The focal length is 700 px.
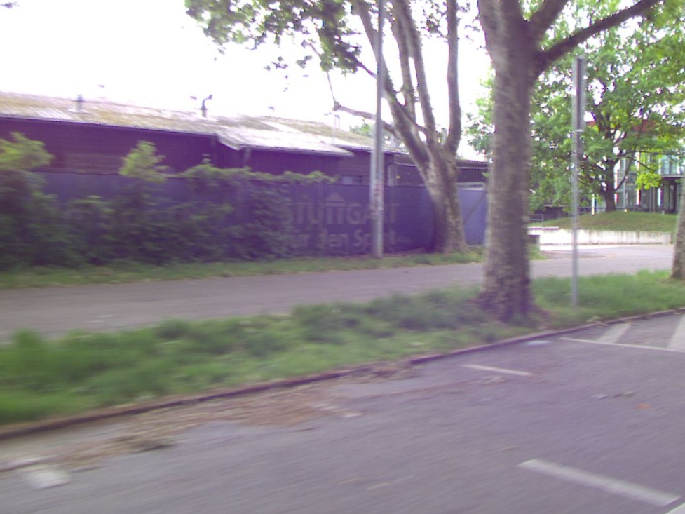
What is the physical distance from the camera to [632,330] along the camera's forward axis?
34.3ft

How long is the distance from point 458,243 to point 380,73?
531 cm

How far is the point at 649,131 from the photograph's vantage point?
3937 cm

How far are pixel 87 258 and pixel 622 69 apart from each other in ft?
96.8

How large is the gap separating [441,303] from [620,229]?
27.0 metres

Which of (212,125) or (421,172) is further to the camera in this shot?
(212,125)

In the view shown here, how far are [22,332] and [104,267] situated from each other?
694 centimetres

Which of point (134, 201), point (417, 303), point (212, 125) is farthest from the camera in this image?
point (212, 125)

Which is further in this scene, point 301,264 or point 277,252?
point 277,252

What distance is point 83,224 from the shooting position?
1475 centimetres

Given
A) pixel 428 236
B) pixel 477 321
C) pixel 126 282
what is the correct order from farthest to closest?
pixel 428 236, pixel 126 282, pixel 477 321

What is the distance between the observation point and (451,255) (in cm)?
1906

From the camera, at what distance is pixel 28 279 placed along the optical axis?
12405 mm

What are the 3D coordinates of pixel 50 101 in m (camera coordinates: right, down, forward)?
(-8.86, -4.56, 21.08)

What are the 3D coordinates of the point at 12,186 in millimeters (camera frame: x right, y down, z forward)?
(-6356, -1319, 13454)

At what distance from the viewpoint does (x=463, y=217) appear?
20445 mm

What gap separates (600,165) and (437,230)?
23252 millimetres

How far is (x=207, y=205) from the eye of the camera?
646 inches

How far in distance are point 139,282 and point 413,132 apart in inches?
416

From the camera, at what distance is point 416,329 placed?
976cm

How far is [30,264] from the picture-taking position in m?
14.1

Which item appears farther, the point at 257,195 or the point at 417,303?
the point at 257,195

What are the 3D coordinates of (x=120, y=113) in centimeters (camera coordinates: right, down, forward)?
(-689, -429, 2147)
